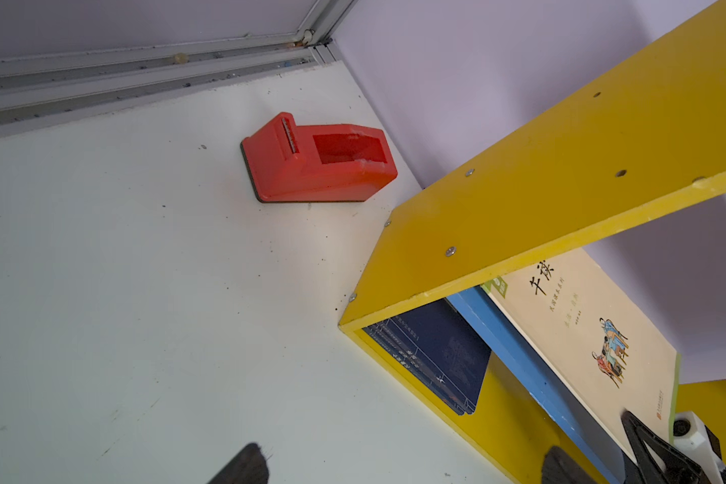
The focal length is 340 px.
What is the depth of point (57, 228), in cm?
22.4
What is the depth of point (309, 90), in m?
0.449
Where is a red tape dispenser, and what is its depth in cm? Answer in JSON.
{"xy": [305, 162], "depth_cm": 31.4}
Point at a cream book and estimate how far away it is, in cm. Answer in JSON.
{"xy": [598, 341], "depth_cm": 35.7}
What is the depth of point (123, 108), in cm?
28.3
